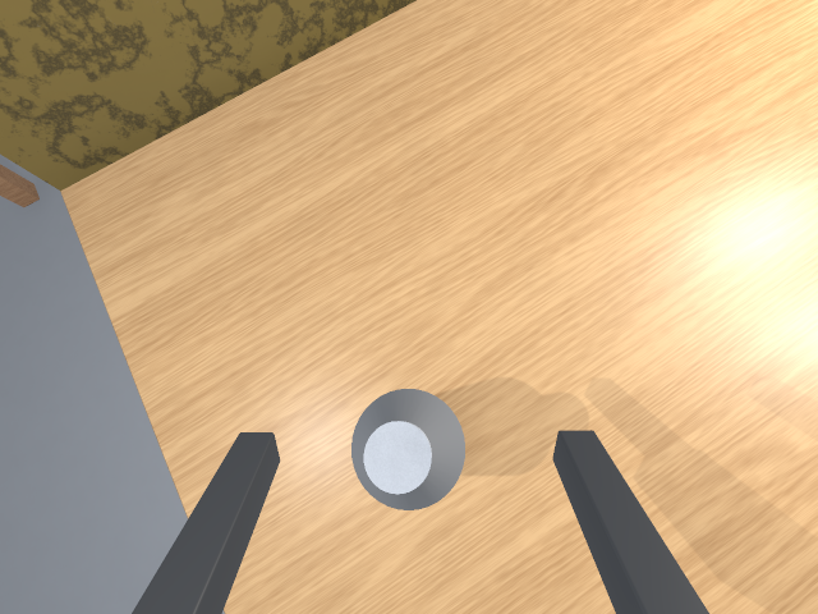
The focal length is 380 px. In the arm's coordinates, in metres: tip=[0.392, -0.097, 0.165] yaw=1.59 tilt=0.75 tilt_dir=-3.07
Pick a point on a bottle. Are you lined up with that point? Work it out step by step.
Bottle: pixel (408, 449)
Spot straight below the gripper: (423, 436)
Error right in the image ≈ -0.007 m
Error up in the image ≈ -0.006 m
Image right, in the arm's axes = (cos(yaw), sin(yaw)) = (cos(1.59), sin(1.59)) = (-0.019, 1.000)
Image up, in the arm's axes = (-sin(yaw), cos(yaw)) = (-1.000, -0.019)
Move = error right × image right + error up × image up = -0.007 × (-0.019, 1.000) + (-0.006) × (-1.000, -0.019) = (0.006, -0.007) m
Goal = tip + move = (0.392, -0.097) + (0.006, -0.007) = (0.398, -0.104) m
Distance to move = √(0.006² + (-0.007)²) = 0.009 m
Lined up (within 0.02 m)? 0.009 < 0.02, so yes
